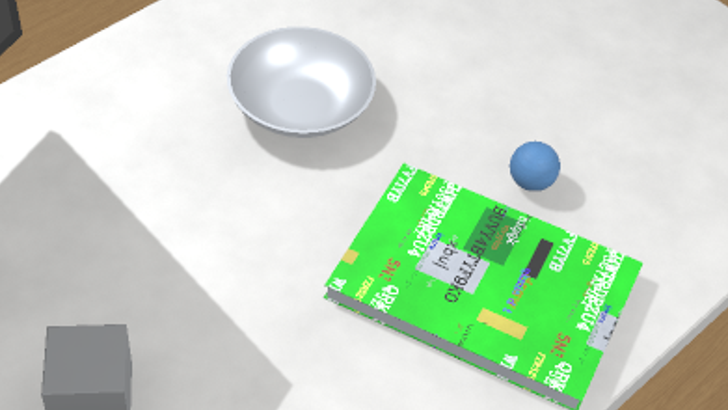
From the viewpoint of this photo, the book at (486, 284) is 89.1 centimeters away.
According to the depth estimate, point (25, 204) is 92.7 centimeters from the camera.
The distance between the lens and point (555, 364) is 85.1 centimeters.
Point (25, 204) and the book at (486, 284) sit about 35.7 centimeters from each other.
